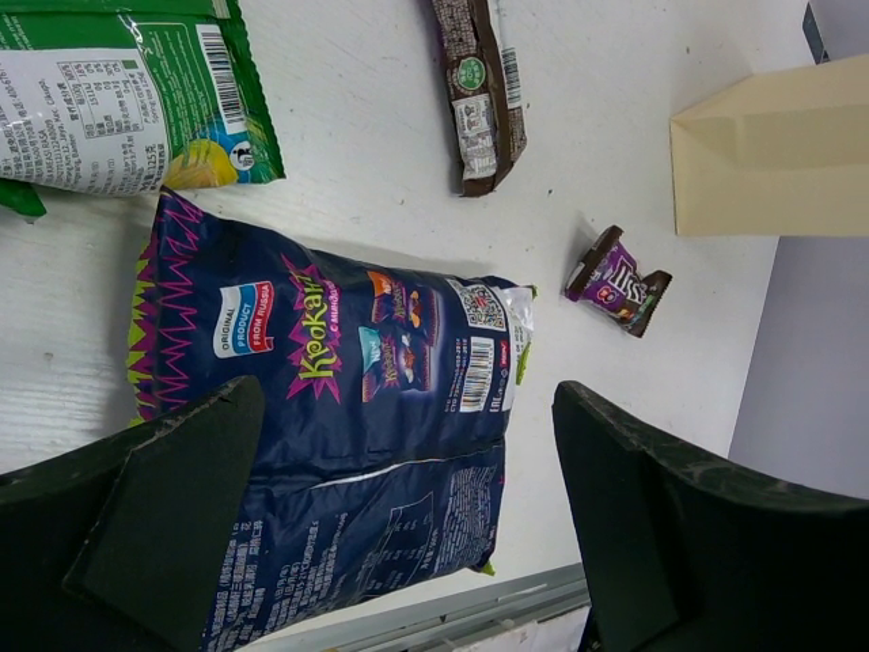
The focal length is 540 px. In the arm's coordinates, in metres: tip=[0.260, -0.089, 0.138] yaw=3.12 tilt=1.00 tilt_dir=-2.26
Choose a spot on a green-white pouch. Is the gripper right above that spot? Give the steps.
Green-white pouch: pixel (122, 95)
Spot straight below the gripper: (280, 353)
Offset right in the picture ≈ -0.046 m
Offset up in the picture ≈ 0.085 m
Picture right, in the arm's axes = (cos(yaw), sin(yaw)) = (cos(3.12), sin(3.12)) = (-1.000, 0.022)
Picture up, in the arm's axes = (-sin(yaw), cos(yaw)) = (-0.022, -1.000)
Move = offset right · picture right + offset up · picture up = -0.046 · (-1.000, 0.022) + 0.085 · (-0.022, -1.000) = (0.044, -0.086) m
Target = tip + move = (0.260, -0.089) + (0.044, -0.086) = (0.304, -0.175) m
Length of the move = √(0.044² + (-0.086)²) = 0.097 m
Lined up (within 0.02 m)? 0.097 ≥ 0.02, so no
